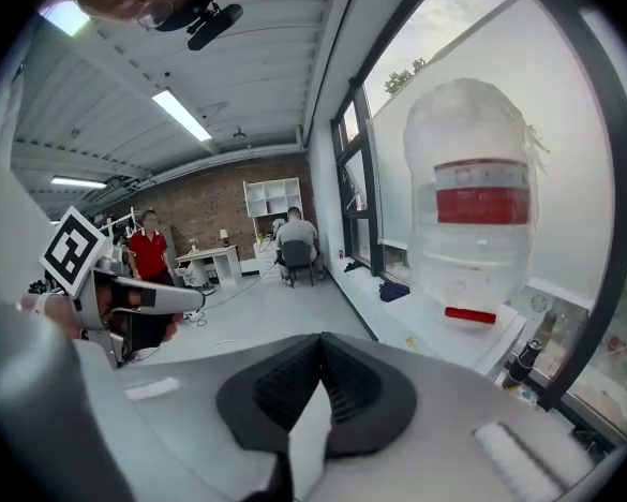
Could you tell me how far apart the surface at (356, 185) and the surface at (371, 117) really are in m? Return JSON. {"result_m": 0.91}
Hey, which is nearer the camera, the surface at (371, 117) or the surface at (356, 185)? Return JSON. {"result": "surface at (371, 117)"}
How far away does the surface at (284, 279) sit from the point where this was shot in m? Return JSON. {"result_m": 2.88}
